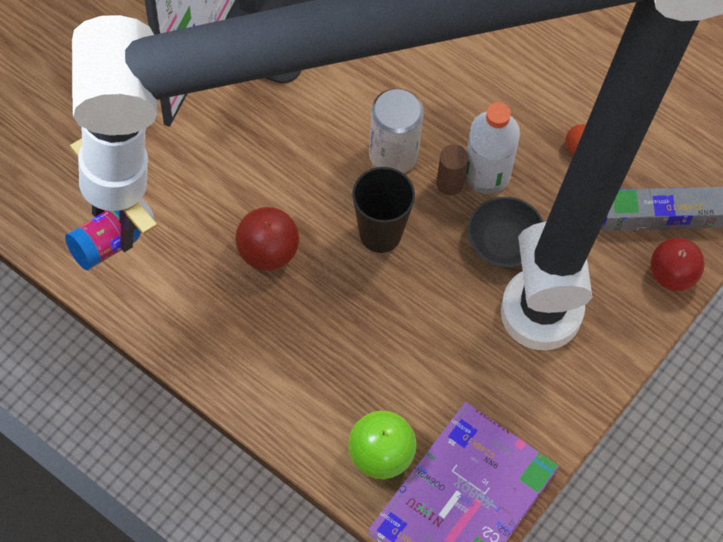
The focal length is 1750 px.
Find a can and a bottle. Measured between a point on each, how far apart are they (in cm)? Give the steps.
Can: at (395, 129), depth ≈ 221.4 cm
Bottle: at (492, 149), depth ≈ 221.2 cm
Difference across the image ≈ 12.4 cm
Depth difference = 221.4 − 221.2 = 0.2 cm
Distance = √(difference across the image² + depth difference²) = √(12.4² + 0.2²) = 12.4 cm
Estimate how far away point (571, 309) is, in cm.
212.7
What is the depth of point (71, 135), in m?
2.337
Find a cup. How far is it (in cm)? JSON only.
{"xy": [383, 203], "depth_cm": 226.8}
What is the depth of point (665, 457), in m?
3.095
